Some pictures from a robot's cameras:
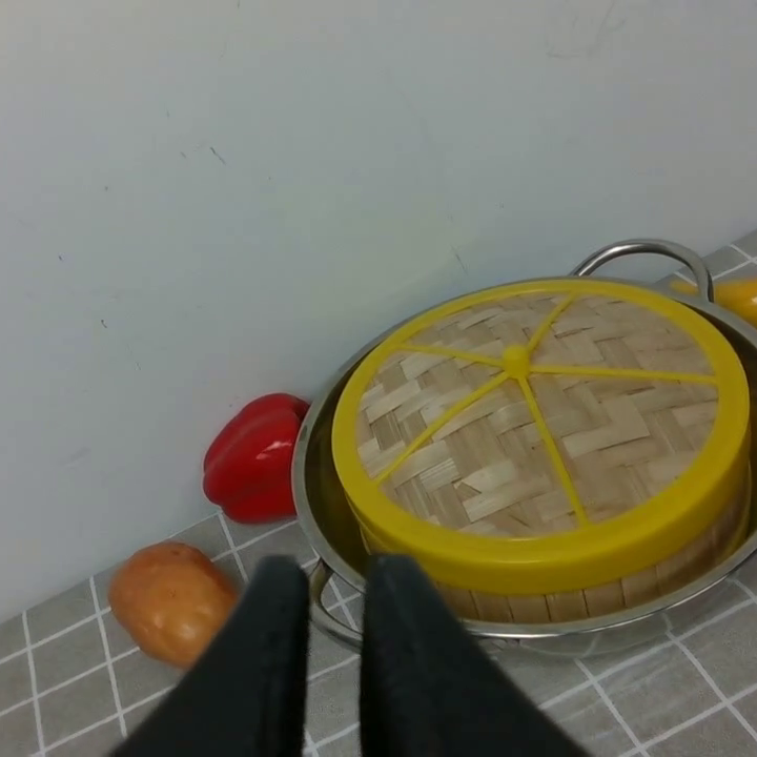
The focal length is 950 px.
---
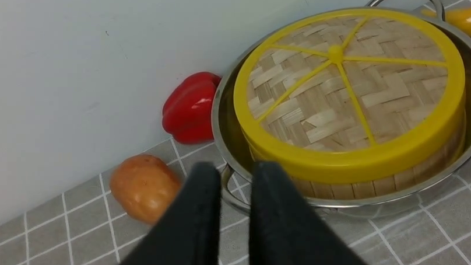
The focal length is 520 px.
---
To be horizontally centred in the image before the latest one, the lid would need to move left.
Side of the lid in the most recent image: right.
